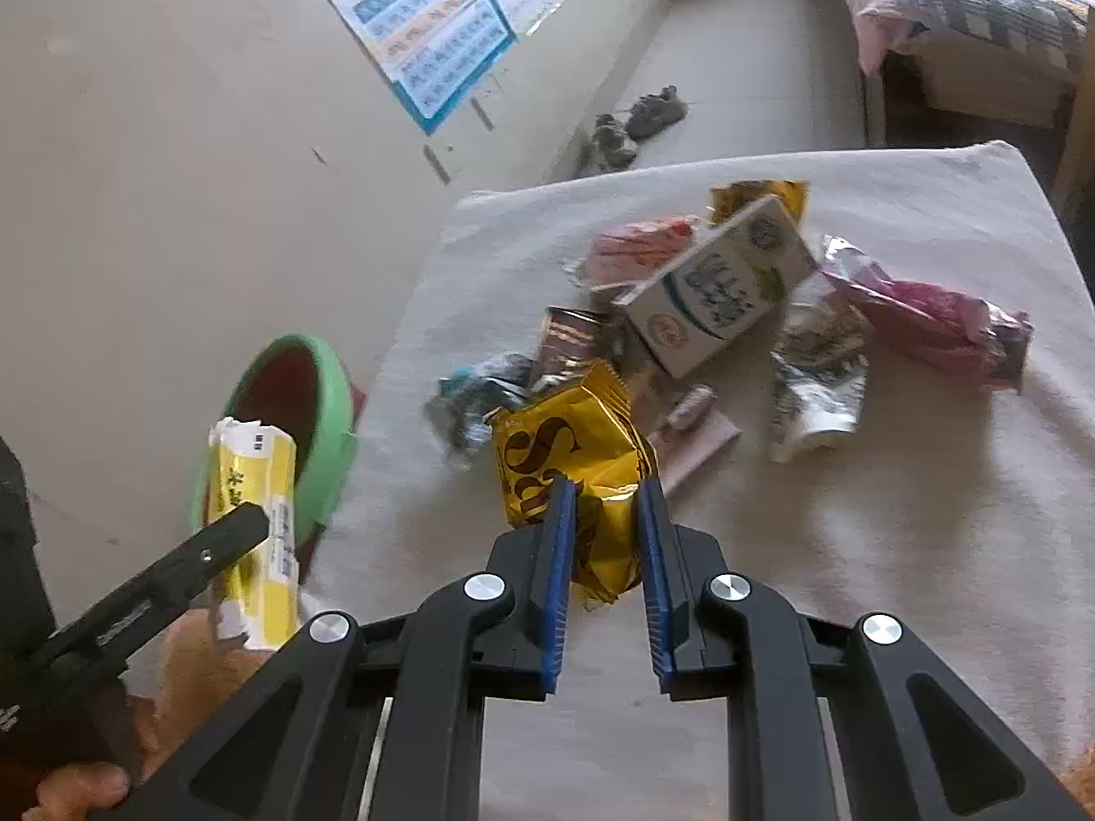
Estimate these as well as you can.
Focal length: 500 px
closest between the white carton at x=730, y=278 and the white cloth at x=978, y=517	white cloth
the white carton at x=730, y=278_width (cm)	5.3
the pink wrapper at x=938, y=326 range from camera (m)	0.215
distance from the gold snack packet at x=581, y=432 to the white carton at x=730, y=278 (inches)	6.4
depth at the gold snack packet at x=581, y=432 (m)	0.130
